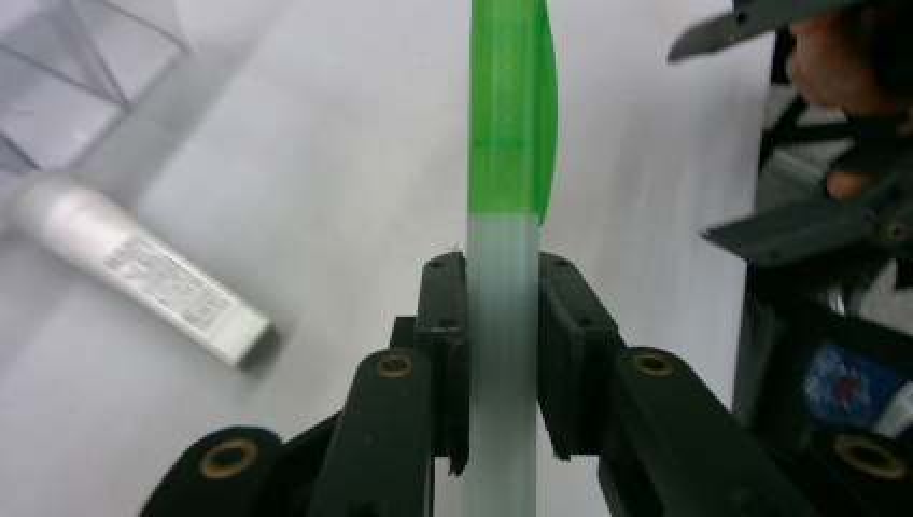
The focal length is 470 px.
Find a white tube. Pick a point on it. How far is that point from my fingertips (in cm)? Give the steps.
Where the fingertips would meet: pixel (496, 290), depth ~ 11.4 cm
White tube: pixel (59, 210), depth ~ 14.8 cm
Forward = object depth - fingertip depth = 14.8 - 11.4 = 3.4 cm
Right of the fingertips ~ -13.7 cm
Down from the fingertips ~ -2.3 cm
Straight-line distance = sqrt(forward**2 + right**2 + down**2) = sqrt(3.4**2 + (-13.7)**2 + (-2.3)**2) = 14.3 cm
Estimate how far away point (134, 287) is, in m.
0.15
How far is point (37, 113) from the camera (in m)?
0.18
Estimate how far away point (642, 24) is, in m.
0.29
